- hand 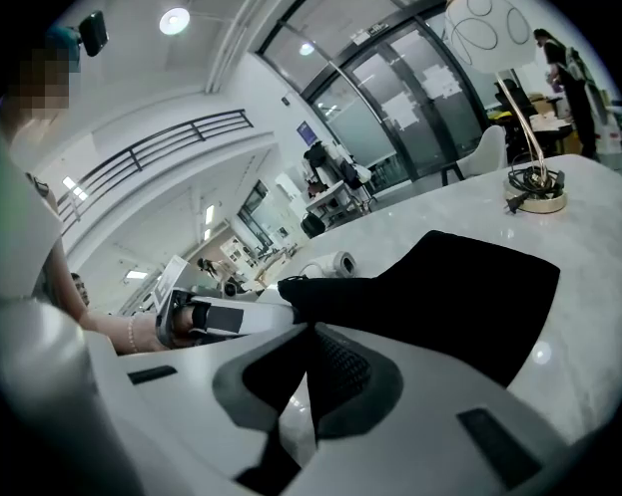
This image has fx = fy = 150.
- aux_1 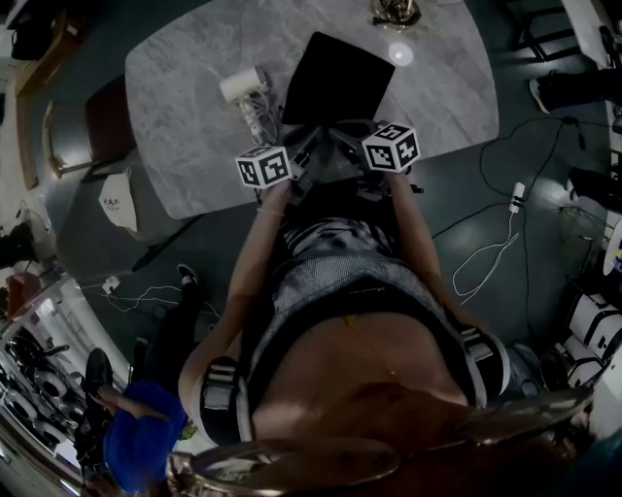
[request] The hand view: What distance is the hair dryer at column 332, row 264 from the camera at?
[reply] 0.31 m
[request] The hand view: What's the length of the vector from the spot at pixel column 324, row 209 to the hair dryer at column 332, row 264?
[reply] 2.67 m
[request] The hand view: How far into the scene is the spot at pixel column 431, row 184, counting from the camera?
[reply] 1.95 m
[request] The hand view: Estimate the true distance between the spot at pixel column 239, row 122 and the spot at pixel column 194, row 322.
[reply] 4.23 m
